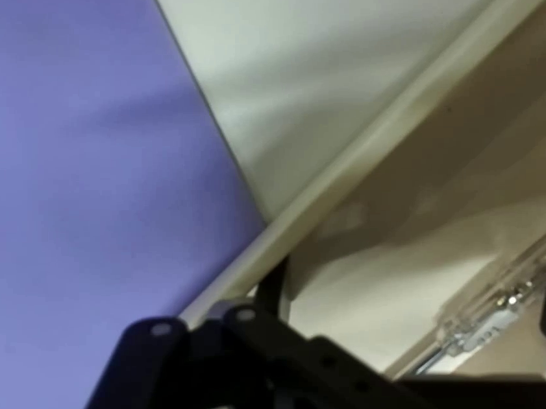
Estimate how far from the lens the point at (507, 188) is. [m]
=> 0.148 meters.
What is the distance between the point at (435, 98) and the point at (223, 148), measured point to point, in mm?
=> 66 millimeters.
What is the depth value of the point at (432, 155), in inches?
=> 5.8 inches.
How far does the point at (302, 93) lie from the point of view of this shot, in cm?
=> 14.4 centimeters.
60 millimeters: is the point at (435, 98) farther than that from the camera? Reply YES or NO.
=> YES.
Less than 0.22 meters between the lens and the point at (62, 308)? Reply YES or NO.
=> YES.
